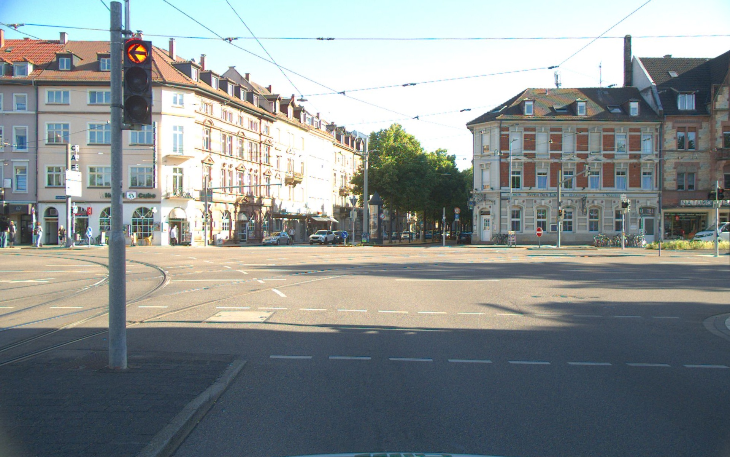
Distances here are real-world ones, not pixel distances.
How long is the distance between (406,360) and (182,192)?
54402mm

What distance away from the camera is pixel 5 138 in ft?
187

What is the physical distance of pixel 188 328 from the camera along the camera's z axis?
27.8 feet

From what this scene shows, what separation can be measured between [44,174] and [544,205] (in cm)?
4683

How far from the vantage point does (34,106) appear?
57.0 metres

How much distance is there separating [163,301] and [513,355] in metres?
6.89

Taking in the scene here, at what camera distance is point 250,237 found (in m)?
71.4

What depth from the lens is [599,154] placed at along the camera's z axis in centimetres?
5812

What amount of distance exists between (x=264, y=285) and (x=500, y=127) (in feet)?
154

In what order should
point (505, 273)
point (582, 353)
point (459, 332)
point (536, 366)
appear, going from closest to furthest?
point (536, 366), point (582, 353), point (459, 332), point (505, 273)

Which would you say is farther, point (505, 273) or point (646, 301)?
point (505, 273)

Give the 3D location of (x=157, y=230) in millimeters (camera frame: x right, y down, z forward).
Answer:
(-19906, 467, 57137)

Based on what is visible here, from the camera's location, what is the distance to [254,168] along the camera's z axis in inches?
2827

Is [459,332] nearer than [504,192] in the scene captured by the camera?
Yes

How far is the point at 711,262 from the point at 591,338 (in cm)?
1937

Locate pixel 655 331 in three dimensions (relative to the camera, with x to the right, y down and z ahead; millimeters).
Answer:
(4286, 1530, 9245)

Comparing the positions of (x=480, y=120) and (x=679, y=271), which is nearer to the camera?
(x=679, y=271)

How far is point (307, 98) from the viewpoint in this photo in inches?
1321

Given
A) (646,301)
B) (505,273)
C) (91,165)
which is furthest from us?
(91,165)

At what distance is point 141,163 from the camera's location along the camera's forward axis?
5718 centimetres

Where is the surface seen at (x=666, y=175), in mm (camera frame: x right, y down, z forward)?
(28024, -4422, 58183)

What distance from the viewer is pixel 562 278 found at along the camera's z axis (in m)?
17.6

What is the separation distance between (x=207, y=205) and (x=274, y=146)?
67.8 feet
